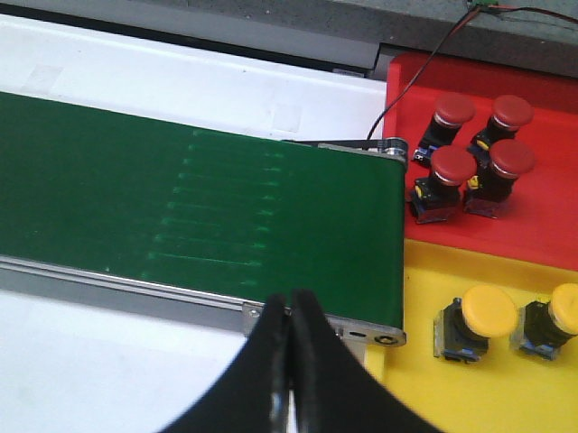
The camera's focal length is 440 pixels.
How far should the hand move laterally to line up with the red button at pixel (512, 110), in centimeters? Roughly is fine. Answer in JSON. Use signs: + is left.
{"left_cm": -20}

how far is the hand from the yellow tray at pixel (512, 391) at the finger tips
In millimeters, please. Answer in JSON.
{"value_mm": 307}

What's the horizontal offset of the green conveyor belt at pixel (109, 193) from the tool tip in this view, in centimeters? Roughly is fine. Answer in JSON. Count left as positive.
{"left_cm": 14}

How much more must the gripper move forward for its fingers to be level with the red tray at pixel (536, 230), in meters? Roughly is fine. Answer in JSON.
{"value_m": 0.30}

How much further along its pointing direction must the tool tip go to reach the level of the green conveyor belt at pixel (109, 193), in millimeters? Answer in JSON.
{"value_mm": 226}

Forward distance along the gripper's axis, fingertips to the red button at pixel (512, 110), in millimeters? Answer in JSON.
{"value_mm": 321}

